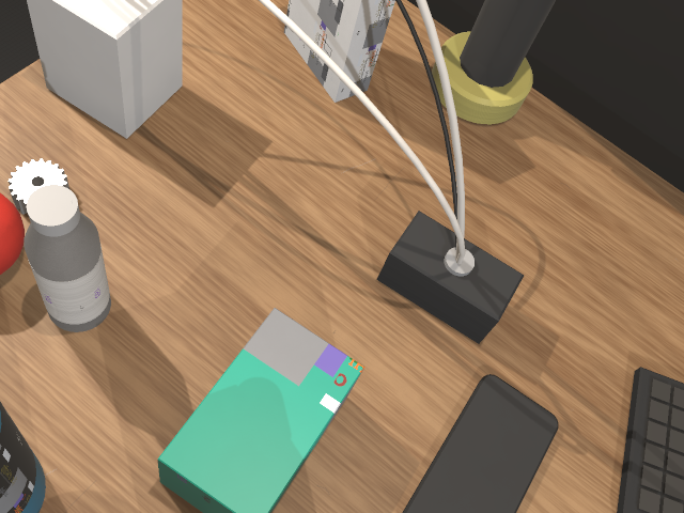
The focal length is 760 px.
- Pixel (125,262) nearer to the lens than the bottle at (66,260)?
- No
- Pixel (512,45) nearer to the lens than pixel (502,494)?
- No
- Pixel (263,354) nearer to the lens than pixel (13,92)?
- Yes
- Pixel (317,345) nearer to the lens than pixel (42,166)?
- Yes
